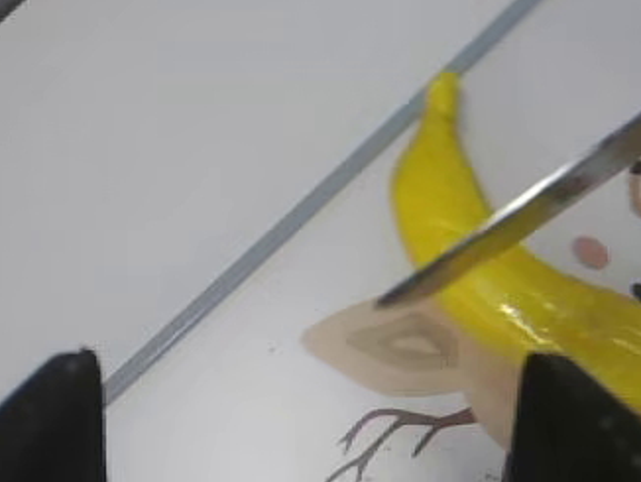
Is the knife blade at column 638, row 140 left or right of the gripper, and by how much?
12.6 centimeters right or so.
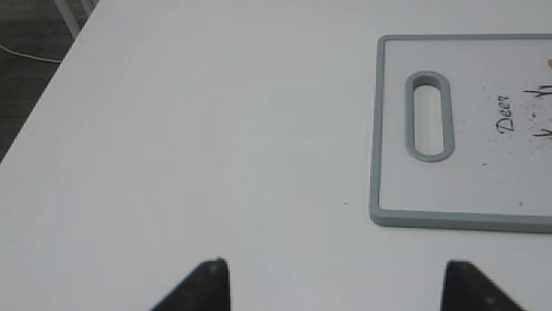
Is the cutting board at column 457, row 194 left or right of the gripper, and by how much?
9.7 centimeters right or so.
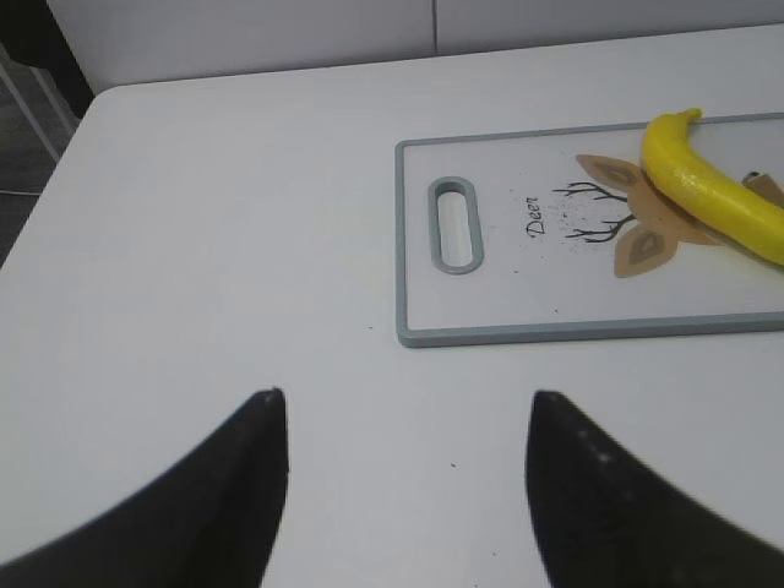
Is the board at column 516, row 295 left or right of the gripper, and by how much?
8.2 centimeters right or so.
